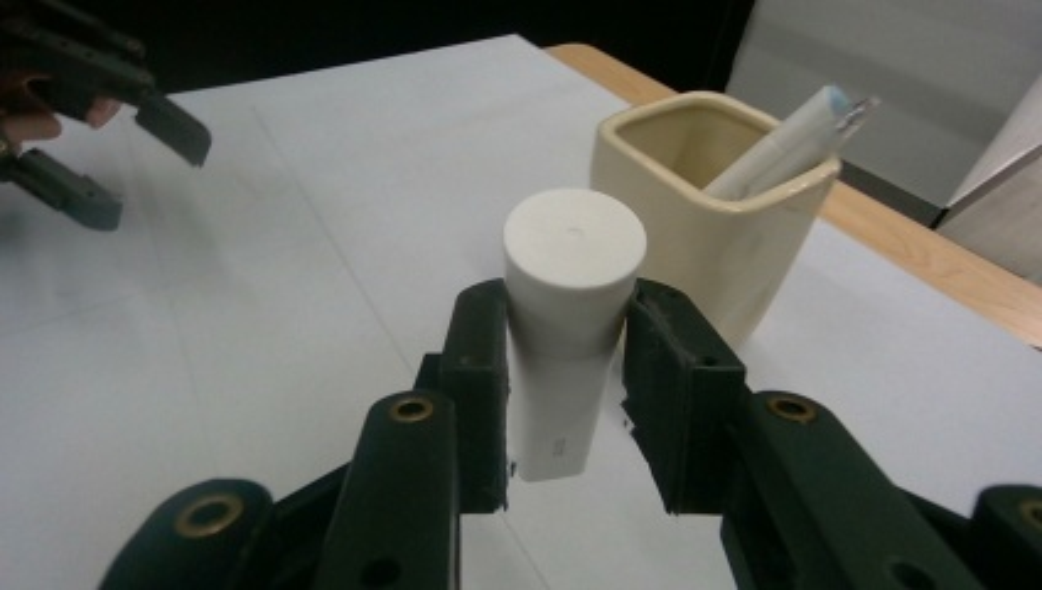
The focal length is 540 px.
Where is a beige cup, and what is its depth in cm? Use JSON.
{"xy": [726, 244], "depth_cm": 19.6}
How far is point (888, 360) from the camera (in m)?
0.281
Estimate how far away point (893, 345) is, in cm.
28.9
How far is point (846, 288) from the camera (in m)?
0.320
